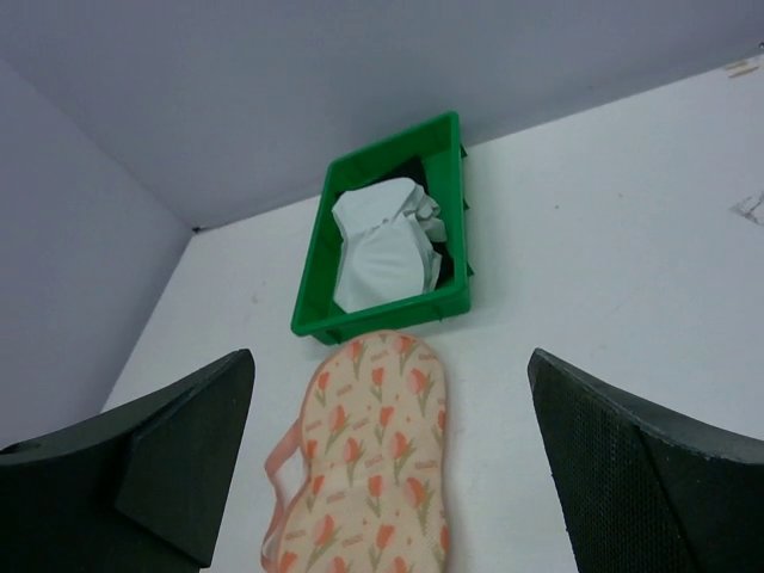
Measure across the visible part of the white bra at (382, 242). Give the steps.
Physical size ≈ 15.1 cm
Edge pixels: (341, 254), (443, 226)
Size in pixels = √((443 − 341)² + (254 − 226)²) = 106 px
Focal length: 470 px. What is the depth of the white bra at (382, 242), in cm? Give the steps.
Distance = focal length × physical size / size in pixels = 470 × 15.1 / 106 = 67.0 cm
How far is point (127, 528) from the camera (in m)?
0.080
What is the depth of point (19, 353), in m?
0.783
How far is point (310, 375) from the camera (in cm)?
63.8
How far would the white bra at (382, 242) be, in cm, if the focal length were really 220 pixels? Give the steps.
Distance = focal length × physical size / size in pixels = 220 × 15.1 / 106 = 31.3 cm
